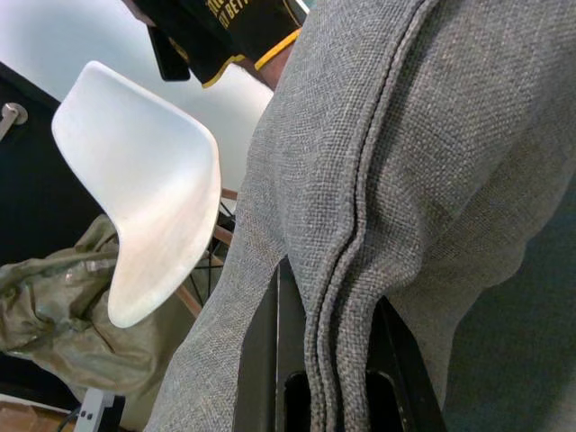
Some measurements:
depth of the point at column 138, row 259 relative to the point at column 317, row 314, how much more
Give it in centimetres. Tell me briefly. Roughly 84.3 cm.
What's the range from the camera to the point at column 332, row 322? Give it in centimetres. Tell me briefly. Looks like 6.7 cm.
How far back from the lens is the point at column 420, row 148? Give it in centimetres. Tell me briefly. Around 7.3 cm.
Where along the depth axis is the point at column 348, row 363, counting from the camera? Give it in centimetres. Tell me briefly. Close to 6.4 cm.
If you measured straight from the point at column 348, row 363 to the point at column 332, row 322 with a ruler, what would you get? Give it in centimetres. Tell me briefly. roughly 0.7 cm
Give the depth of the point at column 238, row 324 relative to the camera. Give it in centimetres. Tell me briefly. Roughly 12.6 cm.
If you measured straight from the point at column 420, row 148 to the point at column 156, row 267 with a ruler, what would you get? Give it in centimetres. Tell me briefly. approx 83.1 cm
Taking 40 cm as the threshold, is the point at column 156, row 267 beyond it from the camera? yes
